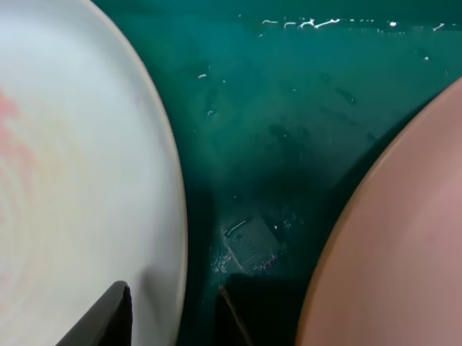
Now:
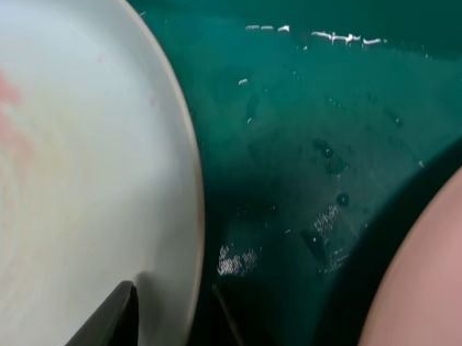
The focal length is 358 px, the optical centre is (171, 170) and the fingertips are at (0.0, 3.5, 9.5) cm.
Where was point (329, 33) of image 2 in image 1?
[281, 20]
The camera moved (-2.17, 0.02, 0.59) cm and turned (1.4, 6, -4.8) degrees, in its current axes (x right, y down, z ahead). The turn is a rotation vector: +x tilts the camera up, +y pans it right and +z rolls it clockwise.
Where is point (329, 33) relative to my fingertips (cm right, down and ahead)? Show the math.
In image 1: (281, 20)
Lens distortion: small
Without the rotation = (281, 20) rotated by (-1.4, -6, 4.8) degrees = (252, 42)
Disparity in x = 252 - 329 = -77 px
Pixels from centre = 252 - 171 = 81 px
Depth = (focal length · move right - pixels from centre · move ahead) / disparity = (358 · (-2.17) - 81 · 0.59) / (-77) = (-776.86 - 47.79) / (-77) = -824.65 / (-77) = 10.7 cm
Right of the camera = (x - centre x) · depth / focal length = (329 - 171) · 10.7 / 358 = 4.7 cm
Down from the camera = (y - centre y) · depth / focal length = (33 - 170) · 10.7 / 358 = -4.1 cm
Offset = (right, down, depth) - fingertips = (4.7, -4.1, 10.7) - (0.0, 3.5, 9.5) = (4.7, -7.6, 1.2) cm
Between the fingers? no
